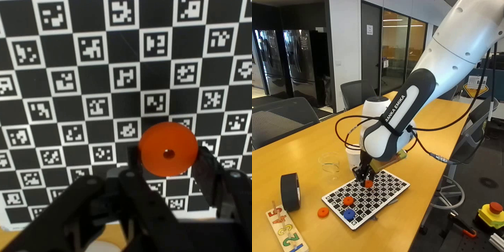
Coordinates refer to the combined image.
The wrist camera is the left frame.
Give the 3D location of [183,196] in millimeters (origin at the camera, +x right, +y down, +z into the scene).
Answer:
(50, 61, 224)

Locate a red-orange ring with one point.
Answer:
(166, 164)

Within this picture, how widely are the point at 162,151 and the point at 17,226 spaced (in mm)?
160

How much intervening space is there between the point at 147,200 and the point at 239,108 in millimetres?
120

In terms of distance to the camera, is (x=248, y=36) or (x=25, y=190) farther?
(x=25, y=190)

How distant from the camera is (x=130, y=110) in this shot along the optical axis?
18.1cm

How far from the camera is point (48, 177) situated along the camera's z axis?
0.206 metres

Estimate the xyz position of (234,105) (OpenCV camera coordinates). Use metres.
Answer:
(0.077, -0.015, 0.183)

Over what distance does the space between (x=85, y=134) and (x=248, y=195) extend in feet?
0.387

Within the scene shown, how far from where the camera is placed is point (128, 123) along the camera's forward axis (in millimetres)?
186

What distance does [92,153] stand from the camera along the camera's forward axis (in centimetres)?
19.7

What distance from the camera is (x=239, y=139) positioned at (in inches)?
7.78

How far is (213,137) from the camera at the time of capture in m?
0.196

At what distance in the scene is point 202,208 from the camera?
0.232m

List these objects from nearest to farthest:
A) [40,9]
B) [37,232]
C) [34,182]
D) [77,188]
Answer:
1. [37,232]
2. [77,188]
3. [40,9]
4. [34,182]

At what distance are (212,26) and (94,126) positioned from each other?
10.0cm

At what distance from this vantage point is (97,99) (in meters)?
0.176

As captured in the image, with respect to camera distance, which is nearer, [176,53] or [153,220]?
[153,220]
